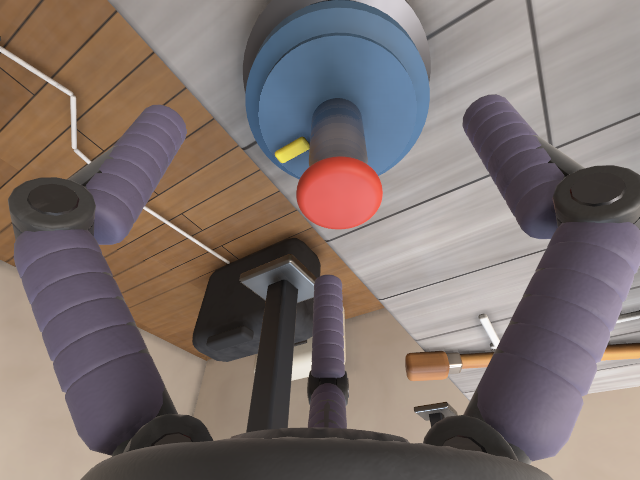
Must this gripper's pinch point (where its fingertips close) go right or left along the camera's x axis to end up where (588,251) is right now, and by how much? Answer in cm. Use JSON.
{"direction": "right", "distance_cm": 4.5}

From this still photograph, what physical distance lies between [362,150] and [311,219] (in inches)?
1.45

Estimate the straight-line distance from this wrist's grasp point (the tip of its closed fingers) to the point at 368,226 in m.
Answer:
0.189

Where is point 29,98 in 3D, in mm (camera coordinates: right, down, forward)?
(-859, -418, 1001)

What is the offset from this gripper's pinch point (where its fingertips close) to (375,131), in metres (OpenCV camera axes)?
(0.027, -0.038, 0.048)

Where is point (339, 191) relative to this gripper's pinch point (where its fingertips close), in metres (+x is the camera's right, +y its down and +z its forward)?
(0.006, 0.001, -0.001)

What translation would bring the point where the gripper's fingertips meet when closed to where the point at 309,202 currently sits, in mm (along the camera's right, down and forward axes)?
(-6, 5, 3)

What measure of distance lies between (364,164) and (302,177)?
0.023 meters

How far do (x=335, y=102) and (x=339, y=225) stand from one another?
0.063 metres

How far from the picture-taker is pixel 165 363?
2.088 m

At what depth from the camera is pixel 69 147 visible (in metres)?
1.121

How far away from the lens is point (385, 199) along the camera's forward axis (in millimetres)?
288

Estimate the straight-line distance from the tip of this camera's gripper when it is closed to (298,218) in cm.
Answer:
121.6

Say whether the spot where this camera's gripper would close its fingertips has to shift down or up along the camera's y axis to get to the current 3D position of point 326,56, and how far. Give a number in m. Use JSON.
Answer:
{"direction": "up", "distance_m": 0.062}

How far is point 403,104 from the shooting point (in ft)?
0.544

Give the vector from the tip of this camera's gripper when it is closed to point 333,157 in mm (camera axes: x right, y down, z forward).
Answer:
(3, -11, -6)

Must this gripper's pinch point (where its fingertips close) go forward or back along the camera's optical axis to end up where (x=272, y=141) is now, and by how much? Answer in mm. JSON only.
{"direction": "forward", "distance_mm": 54}

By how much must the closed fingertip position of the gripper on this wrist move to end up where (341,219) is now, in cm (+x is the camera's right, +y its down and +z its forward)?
(0.7, 1.1, 1.0)

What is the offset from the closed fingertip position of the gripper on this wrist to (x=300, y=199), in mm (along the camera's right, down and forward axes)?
(-9, 3, 3)

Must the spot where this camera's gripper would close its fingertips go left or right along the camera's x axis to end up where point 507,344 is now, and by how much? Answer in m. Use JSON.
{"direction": "right", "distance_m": 0.030}
